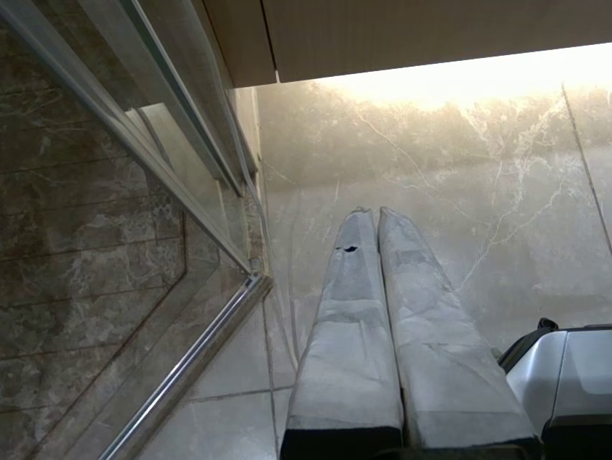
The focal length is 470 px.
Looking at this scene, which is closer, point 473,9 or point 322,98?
point 473,9

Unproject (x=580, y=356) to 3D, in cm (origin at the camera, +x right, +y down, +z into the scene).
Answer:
(28.3, 13.0, 47.0)

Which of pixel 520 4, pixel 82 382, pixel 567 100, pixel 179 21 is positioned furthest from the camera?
pixel 567 100

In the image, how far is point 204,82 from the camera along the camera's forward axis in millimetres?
520

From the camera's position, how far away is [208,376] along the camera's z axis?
27.89 inches

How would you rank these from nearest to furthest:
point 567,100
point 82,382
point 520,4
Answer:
point 520,4 → point 82,382 → point 567,100

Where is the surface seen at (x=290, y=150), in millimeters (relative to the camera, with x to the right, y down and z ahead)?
(-26, -133, 814)

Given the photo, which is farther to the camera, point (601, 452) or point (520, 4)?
point (520, 4)

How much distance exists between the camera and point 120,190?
79.4 cm

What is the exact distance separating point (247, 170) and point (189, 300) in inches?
8.39

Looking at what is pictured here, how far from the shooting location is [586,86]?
81.7cm

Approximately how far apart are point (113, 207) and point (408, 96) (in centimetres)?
52.6

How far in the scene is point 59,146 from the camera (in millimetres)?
827

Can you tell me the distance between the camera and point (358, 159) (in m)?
0.802

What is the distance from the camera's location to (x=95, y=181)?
2.629 feet

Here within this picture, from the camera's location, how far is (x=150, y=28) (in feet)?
1.327

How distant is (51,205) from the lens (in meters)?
0.792

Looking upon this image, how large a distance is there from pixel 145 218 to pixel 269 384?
1.071 ft

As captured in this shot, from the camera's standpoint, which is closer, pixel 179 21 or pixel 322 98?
pixel 179 21

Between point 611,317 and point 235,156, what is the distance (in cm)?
61.2

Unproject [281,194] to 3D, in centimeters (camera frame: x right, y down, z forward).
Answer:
(-4.0, -5.6, 79.1)

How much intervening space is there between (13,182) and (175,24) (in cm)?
53.3

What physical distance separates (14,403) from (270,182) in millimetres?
494
